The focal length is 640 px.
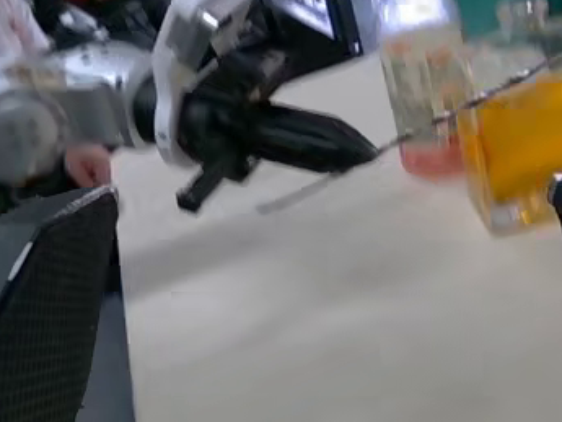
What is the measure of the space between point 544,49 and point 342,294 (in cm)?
19.2

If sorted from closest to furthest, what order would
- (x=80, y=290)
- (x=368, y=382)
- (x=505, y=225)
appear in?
(x=80, y=290) → (x=368, y=382) → (x=505, y=225)

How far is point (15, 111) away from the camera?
1.242 feet

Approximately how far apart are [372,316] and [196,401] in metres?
0.113

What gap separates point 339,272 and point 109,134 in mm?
174

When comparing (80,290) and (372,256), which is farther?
(372,256)

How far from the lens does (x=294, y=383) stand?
1.195 feet

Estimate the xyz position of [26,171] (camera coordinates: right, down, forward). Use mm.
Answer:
(-159, -25, 397)

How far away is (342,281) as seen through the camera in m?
0.423

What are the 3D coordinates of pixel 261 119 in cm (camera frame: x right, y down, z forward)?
(-1.1, -5.1, 35.5)

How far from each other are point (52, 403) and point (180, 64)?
0.300m

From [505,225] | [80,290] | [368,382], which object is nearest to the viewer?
[80,290]

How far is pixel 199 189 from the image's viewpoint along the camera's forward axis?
14.08 inches

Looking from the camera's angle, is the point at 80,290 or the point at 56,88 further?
the point at 56,88

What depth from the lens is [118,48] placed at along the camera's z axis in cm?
41.5

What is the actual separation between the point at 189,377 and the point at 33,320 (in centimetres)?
33.1

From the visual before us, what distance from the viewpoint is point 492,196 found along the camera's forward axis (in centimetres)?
41.1

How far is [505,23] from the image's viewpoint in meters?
0.380

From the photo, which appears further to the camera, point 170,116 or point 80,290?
point 170,116

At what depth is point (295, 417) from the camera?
0.346m

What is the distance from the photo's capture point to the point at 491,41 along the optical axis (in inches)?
15.33

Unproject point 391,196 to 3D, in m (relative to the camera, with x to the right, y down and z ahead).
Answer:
(0.083, -0.012, 0.487)

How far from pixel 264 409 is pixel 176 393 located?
0.058 metres
